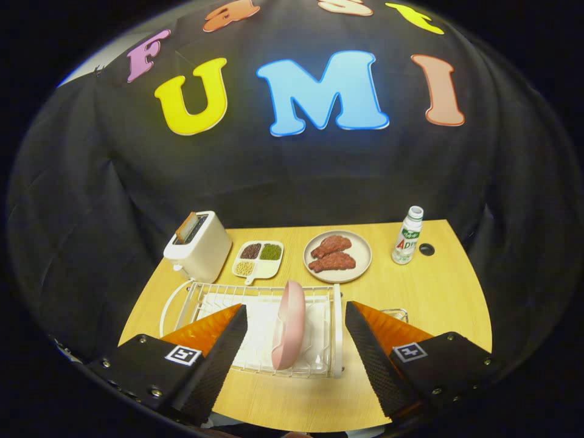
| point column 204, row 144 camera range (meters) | 0.59 |
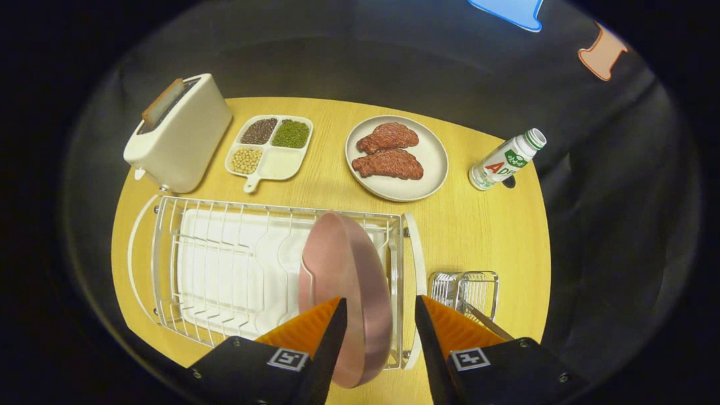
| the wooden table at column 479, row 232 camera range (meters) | 0.38 |
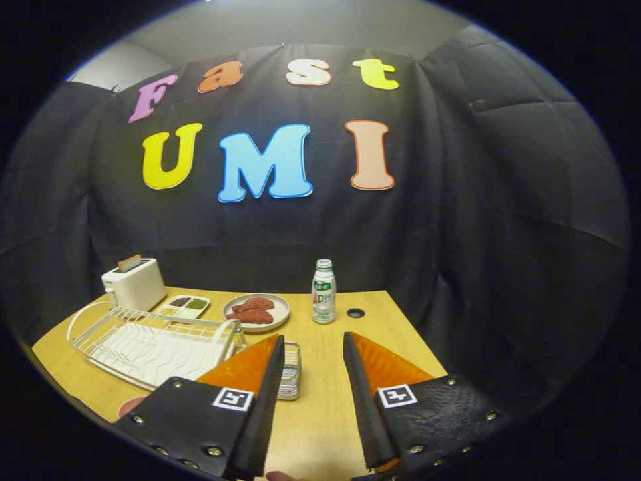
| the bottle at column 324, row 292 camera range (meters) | 0.53 |
